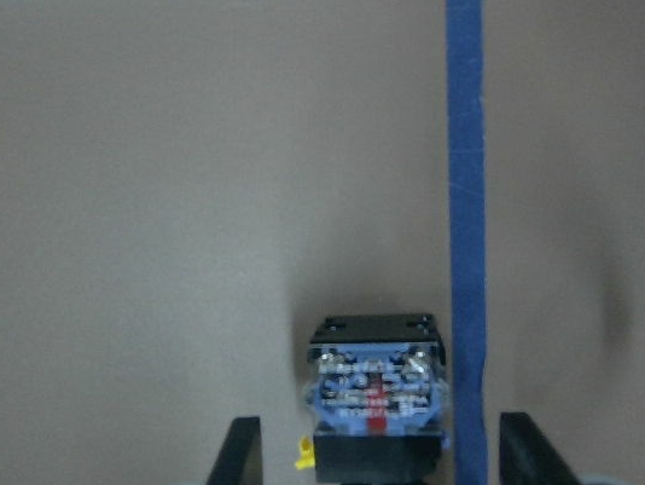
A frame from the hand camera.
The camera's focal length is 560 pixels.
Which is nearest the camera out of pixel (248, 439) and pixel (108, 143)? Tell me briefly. Should be pixel (248, 439).
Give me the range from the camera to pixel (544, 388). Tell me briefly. Maybe 16.0cm.
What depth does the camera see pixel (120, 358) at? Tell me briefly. About 17.3cm.
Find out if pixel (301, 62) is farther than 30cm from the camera no
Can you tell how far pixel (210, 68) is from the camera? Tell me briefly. The depth is 15.6cm.
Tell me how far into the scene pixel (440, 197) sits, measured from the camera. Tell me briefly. I'd estimate 15.3cm.
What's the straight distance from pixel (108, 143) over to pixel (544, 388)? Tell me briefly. approx 14.5cm
